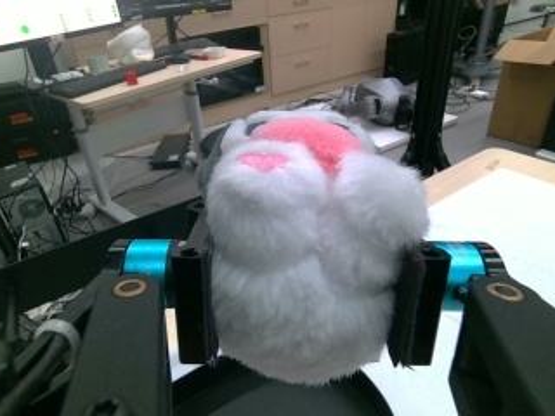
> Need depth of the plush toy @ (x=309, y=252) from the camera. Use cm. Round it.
8cm.
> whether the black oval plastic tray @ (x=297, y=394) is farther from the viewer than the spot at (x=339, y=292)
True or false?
True.
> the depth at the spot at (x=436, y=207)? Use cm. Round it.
52cm.
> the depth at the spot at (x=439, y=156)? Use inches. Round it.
58in.
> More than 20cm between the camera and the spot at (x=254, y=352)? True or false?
False.
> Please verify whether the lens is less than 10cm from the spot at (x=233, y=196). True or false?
True.
